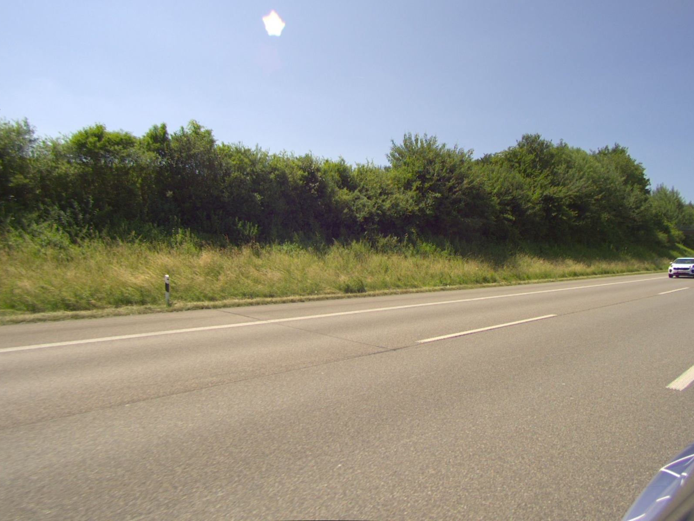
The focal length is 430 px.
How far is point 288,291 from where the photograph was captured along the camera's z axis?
57.1ft

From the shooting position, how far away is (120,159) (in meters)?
17.8

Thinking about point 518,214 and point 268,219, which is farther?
point 518,214

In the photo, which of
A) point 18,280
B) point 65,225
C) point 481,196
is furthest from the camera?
point 481,196

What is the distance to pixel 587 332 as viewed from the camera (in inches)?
352

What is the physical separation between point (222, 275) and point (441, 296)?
8.70 metres

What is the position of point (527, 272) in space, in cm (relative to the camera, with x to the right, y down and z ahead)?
(1331, 89, 3249)

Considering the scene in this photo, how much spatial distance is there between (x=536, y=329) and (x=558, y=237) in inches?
1818

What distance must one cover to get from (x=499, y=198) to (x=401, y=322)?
105 ft

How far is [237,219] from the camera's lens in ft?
66.7

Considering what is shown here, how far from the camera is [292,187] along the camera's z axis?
80.9ft

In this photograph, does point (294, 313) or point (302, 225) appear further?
point (302, 225)

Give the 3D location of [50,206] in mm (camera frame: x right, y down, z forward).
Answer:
(-11482, -1993, 16131)

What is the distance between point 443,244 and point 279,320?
23.0 m

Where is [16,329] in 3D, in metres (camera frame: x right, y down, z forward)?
(-6.82, 1.37, 8.62)

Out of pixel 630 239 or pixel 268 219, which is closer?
pixel 268 219

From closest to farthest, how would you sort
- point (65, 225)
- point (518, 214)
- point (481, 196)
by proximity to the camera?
point (65, 225)
point (481, 196)
point (518, 214)

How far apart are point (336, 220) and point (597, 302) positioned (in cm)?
1510

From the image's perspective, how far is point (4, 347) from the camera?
690 cm

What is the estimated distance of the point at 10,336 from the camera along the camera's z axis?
792 cm

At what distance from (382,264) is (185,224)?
417 inches

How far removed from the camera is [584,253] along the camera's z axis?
48041 mm

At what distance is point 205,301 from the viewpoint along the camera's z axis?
14242 mm
